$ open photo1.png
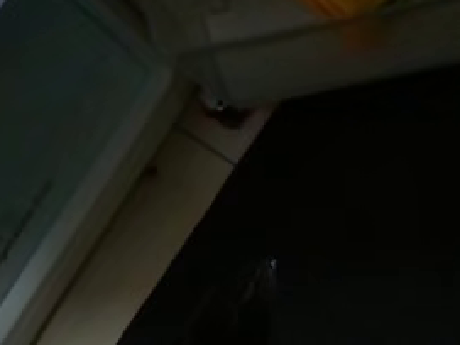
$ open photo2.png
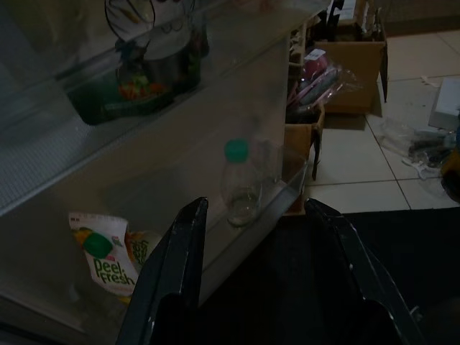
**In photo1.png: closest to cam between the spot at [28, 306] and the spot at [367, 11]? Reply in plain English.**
The spot at [367, 11] is the nearer one.

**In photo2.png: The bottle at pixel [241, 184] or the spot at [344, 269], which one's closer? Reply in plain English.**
The closer one is the spot at [344, 269].

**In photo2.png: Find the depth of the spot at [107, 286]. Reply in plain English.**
Roughly 347mm from the viewpoint.

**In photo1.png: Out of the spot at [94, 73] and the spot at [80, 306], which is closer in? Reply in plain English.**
The nearer one is the spot at [94, 73].

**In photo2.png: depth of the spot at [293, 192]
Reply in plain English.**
575mm.

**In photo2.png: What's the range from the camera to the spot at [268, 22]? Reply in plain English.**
Looks like 309mm.

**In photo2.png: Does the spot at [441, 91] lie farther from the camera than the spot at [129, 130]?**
Yep.

